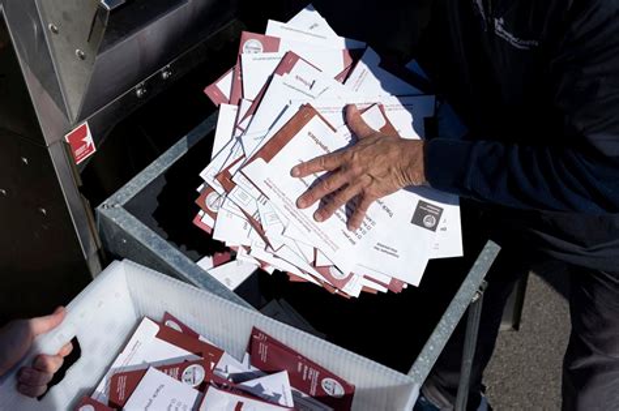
In this image, the depth of the red sticker is roughly 1.68 meters.
The length of the red sticker is about 0.05 meters.
The straight-line distance between the white envelope seen at column 141, row 355 and the gray metal bin seen at column 179, row 261 is 0.14 meters.
Edge to edge, the red sticker spans 0.04 meters.
